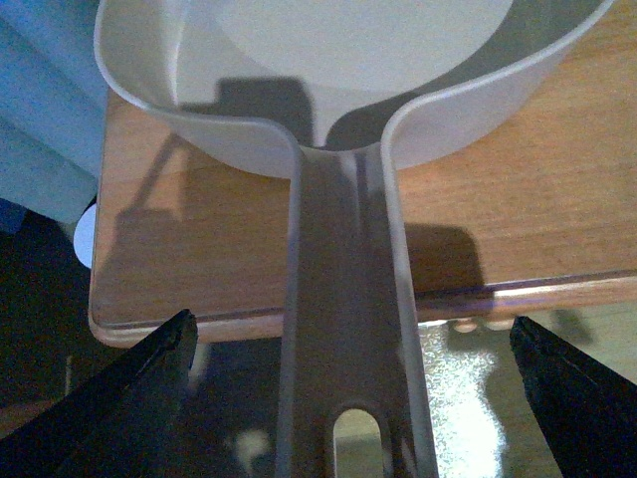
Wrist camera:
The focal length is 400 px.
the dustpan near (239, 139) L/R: left
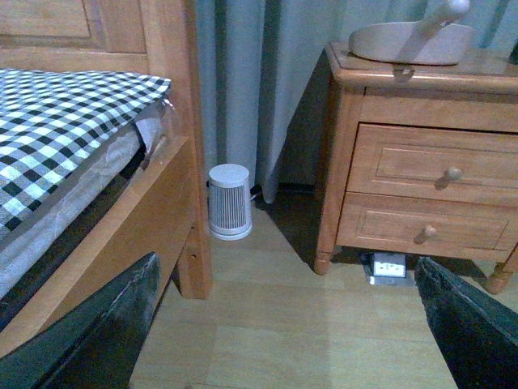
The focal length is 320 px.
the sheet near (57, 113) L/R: left
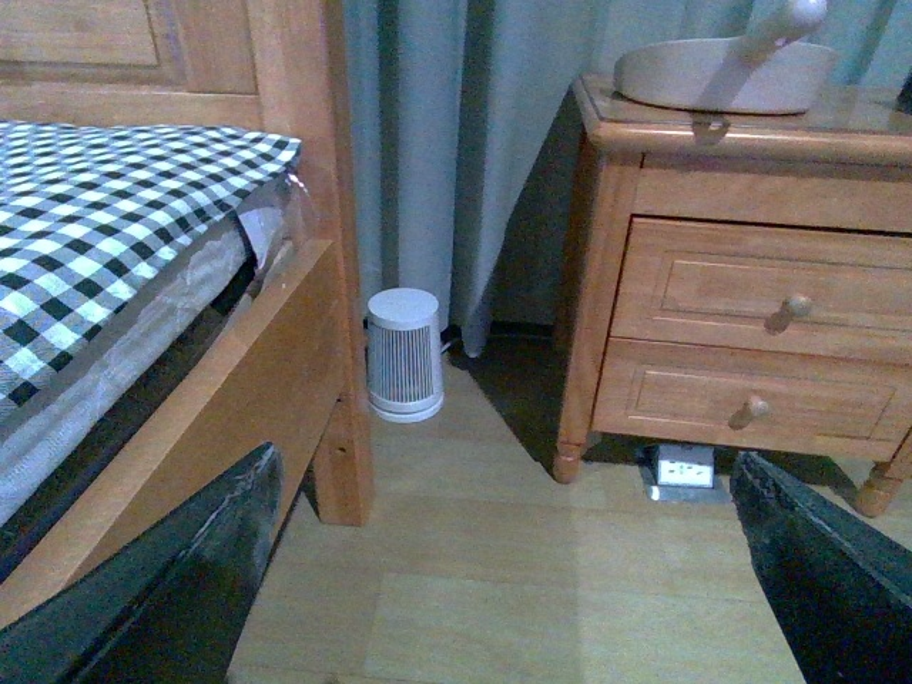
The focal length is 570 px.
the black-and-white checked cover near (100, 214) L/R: left
